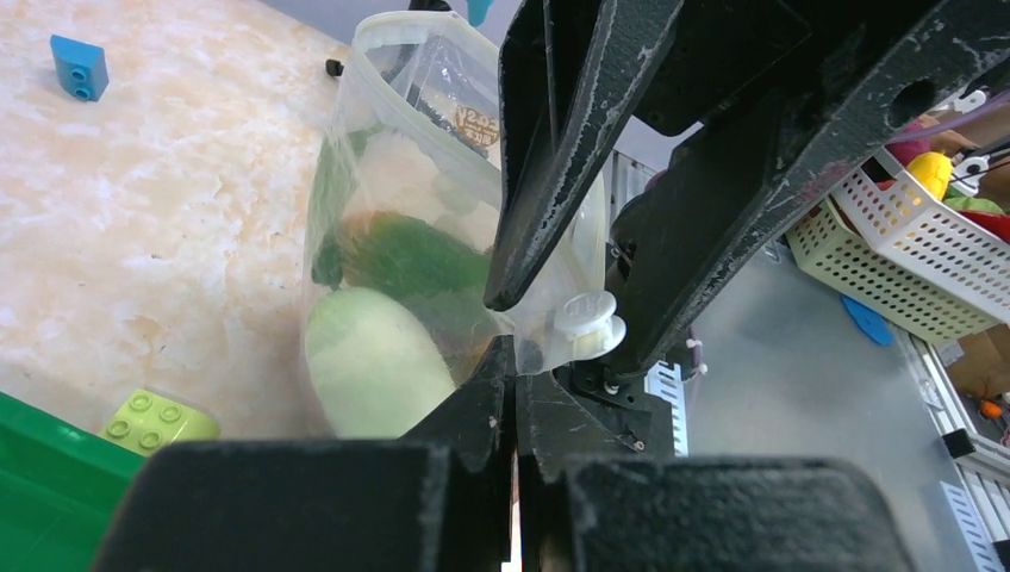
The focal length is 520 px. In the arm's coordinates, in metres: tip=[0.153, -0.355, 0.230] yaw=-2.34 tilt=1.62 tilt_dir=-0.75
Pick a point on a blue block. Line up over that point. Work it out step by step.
Blue block: pixel (79, 58)
Going straight down, the gripper lands at: (371, 555)
Error right in the picture: about -0.291 m
Error up in the picture: about 0.300 m
Picture right, in the arm's axes = (cos(yaw), sin(yaw)) = (cos(-2.34), sin(-2.34)) = (-0.696, -0.718)
Picture up, in the arm's axes = (-sin(yaw), cos(yaw)) = (0.718, -0.696)
Move = error right * picture right + error up * picture up = -0.291 * (-0.696, -0.718) + 0.300 * (0.718, -0.696) = (0.418, 0.000) m
Target = tip + move = (0.153, -0.355) + (0.418, 0.000) = (0.571, -0.355) m
Length of the move = sqrt(0.418^2 + 0.000^2) = 0.418 m
Lined up before the move (within 0.02 m)? 0.418 >= 0.02, so no
